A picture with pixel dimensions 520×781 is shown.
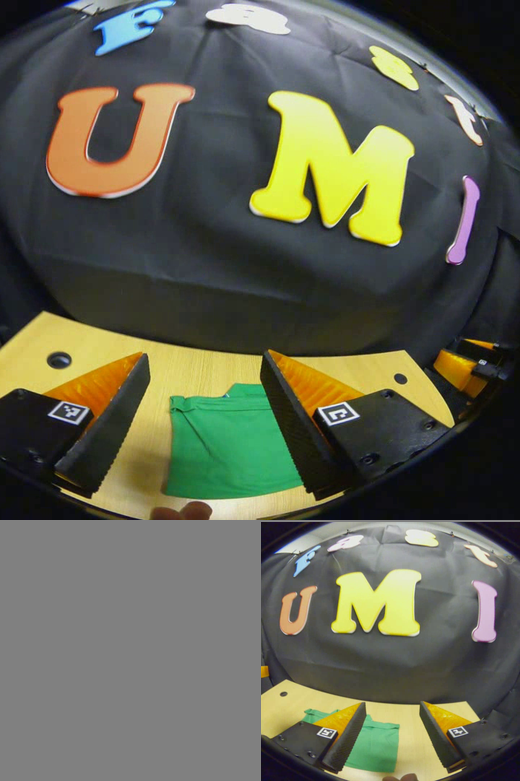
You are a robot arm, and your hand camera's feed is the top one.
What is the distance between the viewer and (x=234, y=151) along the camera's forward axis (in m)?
0.349

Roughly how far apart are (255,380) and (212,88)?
0.638m

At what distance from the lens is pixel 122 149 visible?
314 mm

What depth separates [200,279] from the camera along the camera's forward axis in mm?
399

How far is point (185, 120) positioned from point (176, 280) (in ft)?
1.088

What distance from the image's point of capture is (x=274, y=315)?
445 millimetres

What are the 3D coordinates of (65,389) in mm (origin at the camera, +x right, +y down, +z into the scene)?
(-87, 71, 62)

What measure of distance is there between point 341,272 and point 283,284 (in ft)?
0.391

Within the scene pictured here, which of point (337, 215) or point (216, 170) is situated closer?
point (216, 170)

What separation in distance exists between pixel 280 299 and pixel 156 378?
285mm

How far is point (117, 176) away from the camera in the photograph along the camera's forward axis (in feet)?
1.060

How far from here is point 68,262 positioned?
0.338 meters

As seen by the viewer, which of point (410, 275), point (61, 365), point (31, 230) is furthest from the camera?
point (410, 275)

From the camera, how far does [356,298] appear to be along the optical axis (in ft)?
1.519

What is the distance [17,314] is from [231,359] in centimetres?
58.0

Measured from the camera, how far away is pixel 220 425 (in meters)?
0.266

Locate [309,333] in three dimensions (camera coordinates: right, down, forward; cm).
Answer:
(11.5, 18.0, 48.0)

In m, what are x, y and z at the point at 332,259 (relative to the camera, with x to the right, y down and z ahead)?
(0.139, -0.003, 0.423)

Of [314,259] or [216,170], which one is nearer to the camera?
[216,170]

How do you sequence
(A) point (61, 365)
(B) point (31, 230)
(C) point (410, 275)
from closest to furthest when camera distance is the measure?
(A) point (61, 365) < (B) point (31, 230) < (C) point (410, 275)

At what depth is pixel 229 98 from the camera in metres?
0.320

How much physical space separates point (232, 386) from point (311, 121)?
56.0cm
